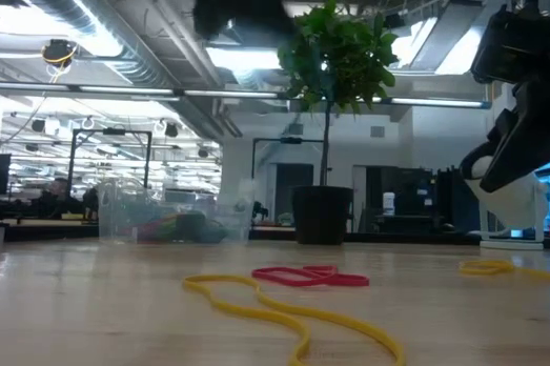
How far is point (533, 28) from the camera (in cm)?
24.9
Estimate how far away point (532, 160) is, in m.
0.247
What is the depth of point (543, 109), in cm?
24.8
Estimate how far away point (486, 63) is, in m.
0.294
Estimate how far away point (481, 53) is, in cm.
29.2
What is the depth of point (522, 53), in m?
0.267
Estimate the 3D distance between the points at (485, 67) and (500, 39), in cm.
3.7
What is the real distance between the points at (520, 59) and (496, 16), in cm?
4.0
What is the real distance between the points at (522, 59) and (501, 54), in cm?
1.6
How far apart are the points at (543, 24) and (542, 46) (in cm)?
2.0
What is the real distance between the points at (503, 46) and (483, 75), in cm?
4.0
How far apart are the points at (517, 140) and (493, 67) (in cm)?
8.3
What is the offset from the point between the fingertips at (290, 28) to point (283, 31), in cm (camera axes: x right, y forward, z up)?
-0.6, -0.3, -0.3
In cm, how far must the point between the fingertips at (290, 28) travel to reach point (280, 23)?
1.1
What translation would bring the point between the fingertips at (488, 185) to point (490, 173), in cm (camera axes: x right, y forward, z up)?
-0.3, -0.9, 0.9
